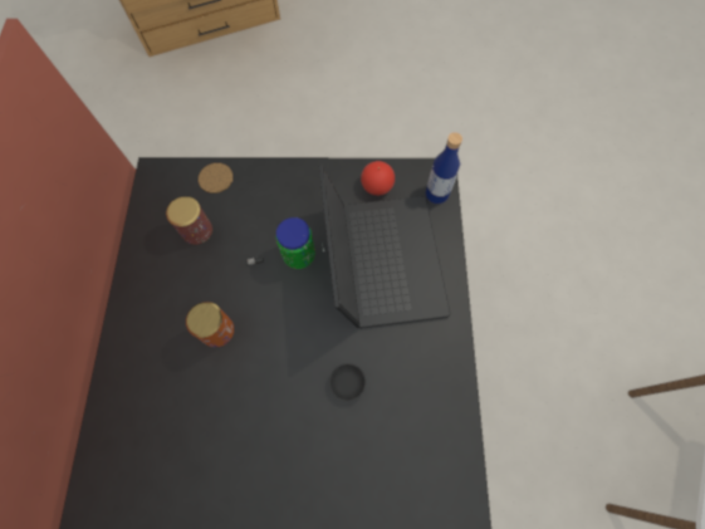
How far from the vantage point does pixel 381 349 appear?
3.438ft

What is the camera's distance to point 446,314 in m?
1.064

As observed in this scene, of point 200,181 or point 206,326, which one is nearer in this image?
point 206,326

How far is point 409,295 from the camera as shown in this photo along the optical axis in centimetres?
107.9

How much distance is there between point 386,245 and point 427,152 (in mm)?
1006

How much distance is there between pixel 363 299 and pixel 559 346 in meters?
0.976

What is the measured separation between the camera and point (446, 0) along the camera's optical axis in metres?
2.328

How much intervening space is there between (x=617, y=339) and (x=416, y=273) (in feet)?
3.421

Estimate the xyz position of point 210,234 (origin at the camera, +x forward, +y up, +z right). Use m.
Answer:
(1.144, 0.074, -0.347)

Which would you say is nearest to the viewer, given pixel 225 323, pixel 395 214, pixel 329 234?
pixel 329 234

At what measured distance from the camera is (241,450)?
0.975 meters

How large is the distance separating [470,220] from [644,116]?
38.16 inches

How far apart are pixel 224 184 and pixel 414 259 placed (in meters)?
0.521

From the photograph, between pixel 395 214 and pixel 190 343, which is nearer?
pixel 190 343

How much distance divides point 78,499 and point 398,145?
1632 millimetres

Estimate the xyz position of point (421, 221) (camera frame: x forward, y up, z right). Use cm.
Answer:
(114.9, 10.5, 17.0)

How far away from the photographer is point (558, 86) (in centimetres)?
212.8

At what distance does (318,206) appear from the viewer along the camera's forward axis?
117.8 cm

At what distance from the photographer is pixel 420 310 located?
42.02 inches

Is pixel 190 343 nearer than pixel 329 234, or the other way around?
pixel 329 234

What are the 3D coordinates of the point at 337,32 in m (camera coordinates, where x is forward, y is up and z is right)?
(2.253, 1.133, -0.074)

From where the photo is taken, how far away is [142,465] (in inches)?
38.01

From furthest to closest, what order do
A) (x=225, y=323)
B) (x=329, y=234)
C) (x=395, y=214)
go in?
(x=395, y=214) > (x=225, y=323) > (x=329, y=234)
